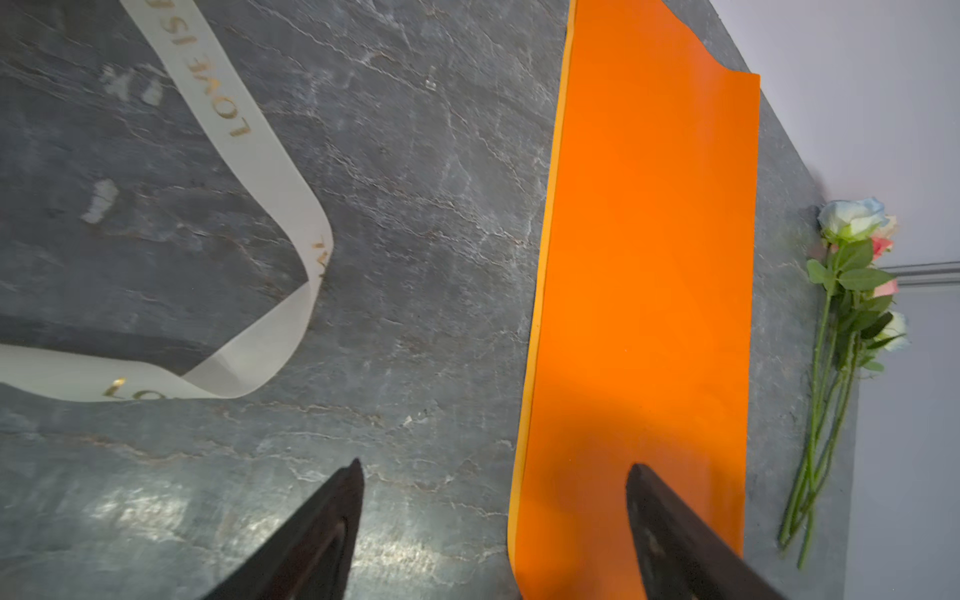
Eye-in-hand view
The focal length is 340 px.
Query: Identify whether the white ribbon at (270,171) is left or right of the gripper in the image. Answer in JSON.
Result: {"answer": "left"}
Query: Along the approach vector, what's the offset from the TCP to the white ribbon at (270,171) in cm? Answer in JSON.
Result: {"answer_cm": 11.3}
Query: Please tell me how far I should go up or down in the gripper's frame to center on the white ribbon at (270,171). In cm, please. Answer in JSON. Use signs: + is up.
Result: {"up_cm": 6.4}
